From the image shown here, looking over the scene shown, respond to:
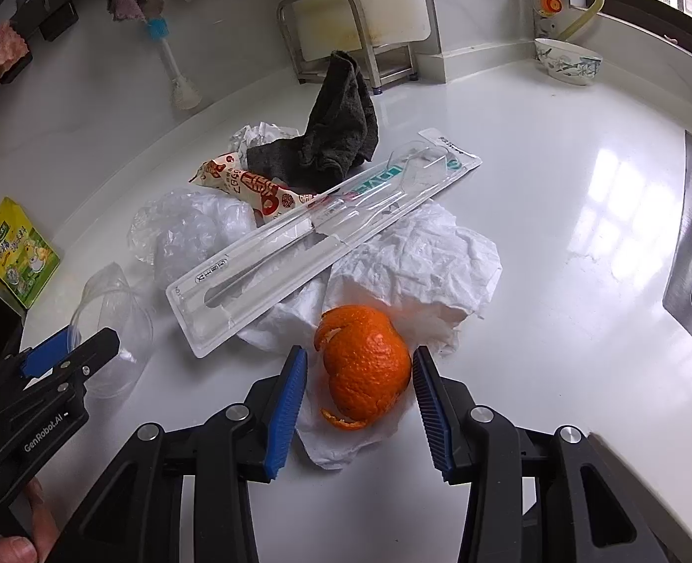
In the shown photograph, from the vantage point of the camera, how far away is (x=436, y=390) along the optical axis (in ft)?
0.277

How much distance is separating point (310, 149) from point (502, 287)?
156mm

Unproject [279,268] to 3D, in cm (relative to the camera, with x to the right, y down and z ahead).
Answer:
(-3.8, -0.7, 17.0)

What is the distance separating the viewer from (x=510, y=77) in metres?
0.324

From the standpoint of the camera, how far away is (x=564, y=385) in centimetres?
10.6

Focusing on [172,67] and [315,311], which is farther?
[172,67]

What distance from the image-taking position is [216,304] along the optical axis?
6.25 inches

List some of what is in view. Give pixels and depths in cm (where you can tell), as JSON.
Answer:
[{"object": "dark cloth", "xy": [343, 131], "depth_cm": 20.0}, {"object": "orange peel", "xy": [367, 374], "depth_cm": 9.9}, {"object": "crumpled white tissue", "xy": [422, 265], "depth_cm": 13.2}, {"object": "clear blister pack", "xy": [318, 240]}, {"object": "patterned bowl", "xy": [568, 64], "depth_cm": 26.4}]

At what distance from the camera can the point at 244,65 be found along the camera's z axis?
0.400 m

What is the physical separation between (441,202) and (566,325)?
112 millimetres

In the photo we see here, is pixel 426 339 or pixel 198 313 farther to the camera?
pixel 198 313

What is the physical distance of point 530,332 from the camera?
4.97 inches

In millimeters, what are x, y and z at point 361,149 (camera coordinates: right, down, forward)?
(11, -99, 215)

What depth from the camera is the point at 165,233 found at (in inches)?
7.24

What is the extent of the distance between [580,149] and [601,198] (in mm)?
74

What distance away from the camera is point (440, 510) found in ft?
0.301

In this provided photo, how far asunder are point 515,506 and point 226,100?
56.9cm

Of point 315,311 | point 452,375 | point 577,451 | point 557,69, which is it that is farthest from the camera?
point 557,69
